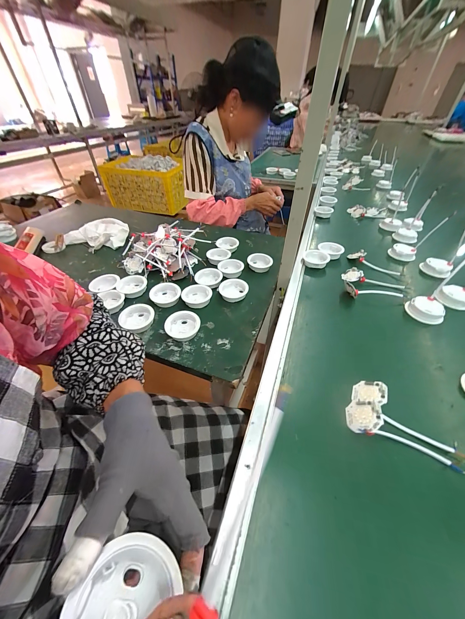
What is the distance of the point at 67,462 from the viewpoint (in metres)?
0.29

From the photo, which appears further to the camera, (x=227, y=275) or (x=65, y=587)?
(x=227, y=275)

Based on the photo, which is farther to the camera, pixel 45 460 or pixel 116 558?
pixel 45 460

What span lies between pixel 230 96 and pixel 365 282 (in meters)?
0.82

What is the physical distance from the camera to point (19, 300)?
0.777 feet

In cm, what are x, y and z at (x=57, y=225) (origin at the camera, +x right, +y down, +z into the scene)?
(-86.5, -41.5, 111.4)

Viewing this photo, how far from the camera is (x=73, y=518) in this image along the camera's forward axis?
262mm

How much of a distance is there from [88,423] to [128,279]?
0.36 m

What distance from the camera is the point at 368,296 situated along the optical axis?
1.823 ft

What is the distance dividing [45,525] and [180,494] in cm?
18.8

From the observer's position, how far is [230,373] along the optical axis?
0.42m

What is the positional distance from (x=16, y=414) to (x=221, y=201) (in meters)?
0.96

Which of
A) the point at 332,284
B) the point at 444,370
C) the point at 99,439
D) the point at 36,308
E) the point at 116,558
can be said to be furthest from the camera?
the point at 332,284

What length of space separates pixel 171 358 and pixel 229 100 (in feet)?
3.11

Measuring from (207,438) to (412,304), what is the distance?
1.810ft

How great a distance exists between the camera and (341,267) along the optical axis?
0.66 metres

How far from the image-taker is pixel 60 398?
36.3 cm

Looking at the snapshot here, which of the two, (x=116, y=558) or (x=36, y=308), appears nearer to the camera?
(x=116, y=558)

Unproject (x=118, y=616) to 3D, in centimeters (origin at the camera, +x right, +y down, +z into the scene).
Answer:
(-7.7, 20.8, 15.2)

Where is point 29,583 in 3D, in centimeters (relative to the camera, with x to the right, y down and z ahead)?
(-20.2, 27.4, 22.5)

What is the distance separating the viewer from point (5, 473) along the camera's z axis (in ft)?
0.58

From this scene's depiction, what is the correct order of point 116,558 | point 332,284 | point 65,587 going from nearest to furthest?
point 65,587
point 116,558
point 332,284

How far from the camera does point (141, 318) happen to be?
533 millimetres
